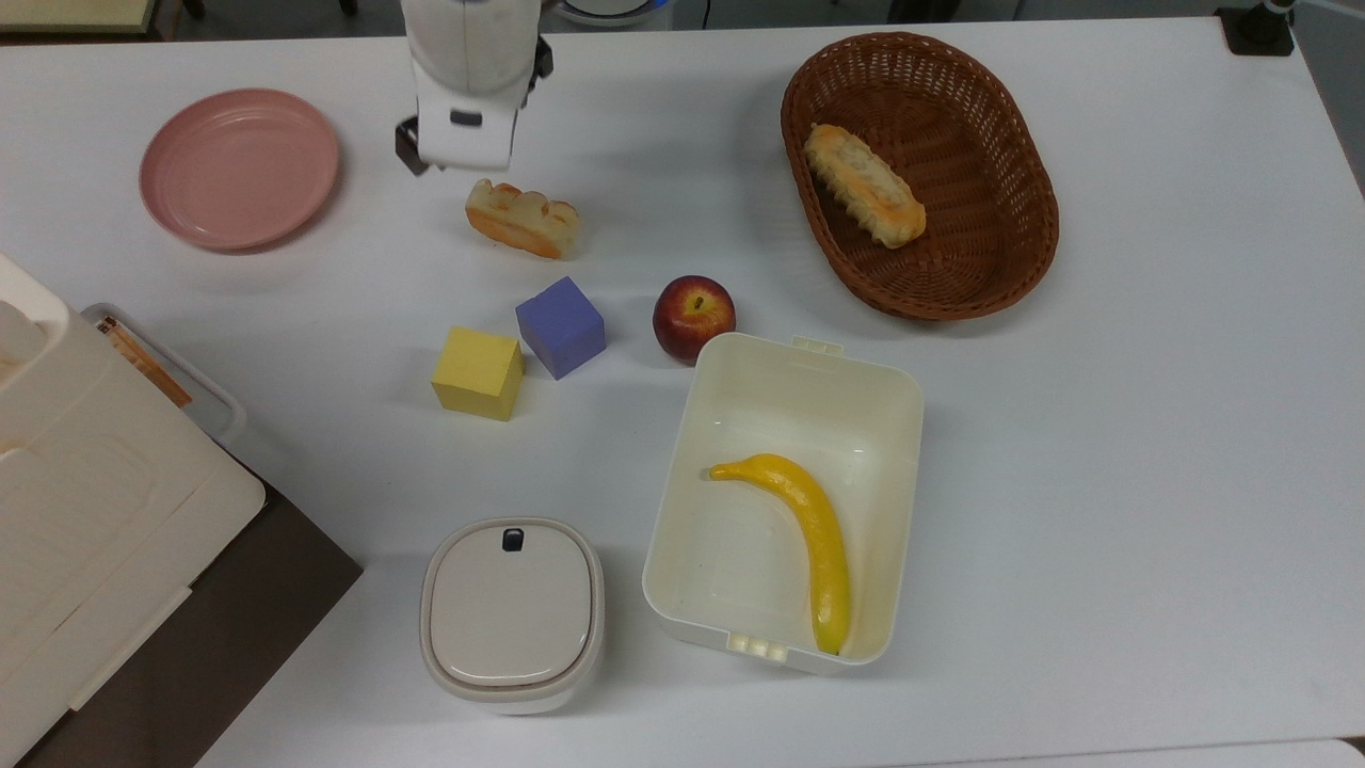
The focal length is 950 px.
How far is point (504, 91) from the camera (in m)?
0.659
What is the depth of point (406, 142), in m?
0.762
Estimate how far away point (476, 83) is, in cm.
63.6
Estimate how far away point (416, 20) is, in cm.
56.8
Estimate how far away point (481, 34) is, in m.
0.560
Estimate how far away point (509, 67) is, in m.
0.633
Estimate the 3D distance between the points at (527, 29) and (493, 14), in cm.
4.6
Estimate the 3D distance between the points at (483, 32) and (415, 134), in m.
0.213
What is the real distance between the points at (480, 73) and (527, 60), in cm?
3.9
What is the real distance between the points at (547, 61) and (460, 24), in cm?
24.9
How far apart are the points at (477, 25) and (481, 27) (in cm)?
0.4
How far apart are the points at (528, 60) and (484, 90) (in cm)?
3.6
